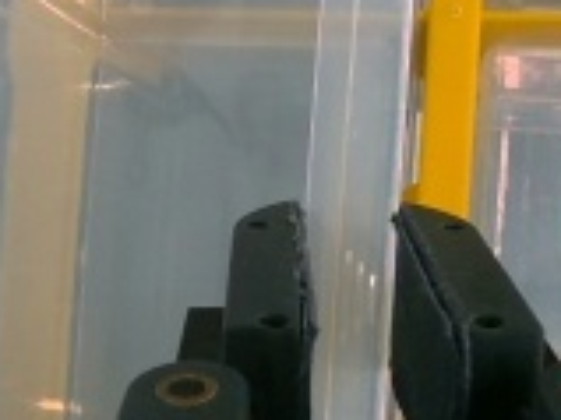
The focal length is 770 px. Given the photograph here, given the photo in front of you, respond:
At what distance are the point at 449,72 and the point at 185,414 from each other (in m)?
0.126

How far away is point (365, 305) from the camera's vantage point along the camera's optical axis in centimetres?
9.9

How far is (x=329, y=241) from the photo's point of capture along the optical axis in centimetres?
9.8

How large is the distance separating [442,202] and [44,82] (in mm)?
89

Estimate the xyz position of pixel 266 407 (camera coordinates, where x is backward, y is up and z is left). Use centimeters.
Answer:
(-7.7, -2.0, 0.1)

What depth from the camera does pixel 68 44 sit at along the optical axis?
15.7 cm

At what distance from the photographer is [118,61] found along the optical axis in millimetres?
161

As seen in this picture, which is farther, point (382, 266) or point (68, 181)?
point (68, 181)

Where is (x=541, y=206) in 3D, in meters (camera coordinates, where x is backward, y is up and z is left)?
(-0.176, 0.001, -0.060)

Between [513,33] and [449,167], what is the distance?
0.035 metres

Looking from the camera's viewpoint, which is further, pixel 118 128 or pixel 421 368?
pixel 118 128

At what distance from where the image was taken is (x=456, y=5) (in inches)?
6.81

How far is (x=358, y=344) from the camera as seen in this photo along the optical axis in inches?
3.86

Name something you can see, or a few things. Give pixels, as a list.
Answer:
- clear drawer (121, 202)

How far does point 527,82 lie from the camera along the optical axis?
0.178m

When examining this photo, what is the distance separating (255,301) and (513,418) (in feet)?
0.093

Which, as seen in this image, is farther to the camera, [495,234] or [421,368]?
[495,234]

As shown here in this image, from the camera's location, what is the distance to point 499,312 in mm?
77
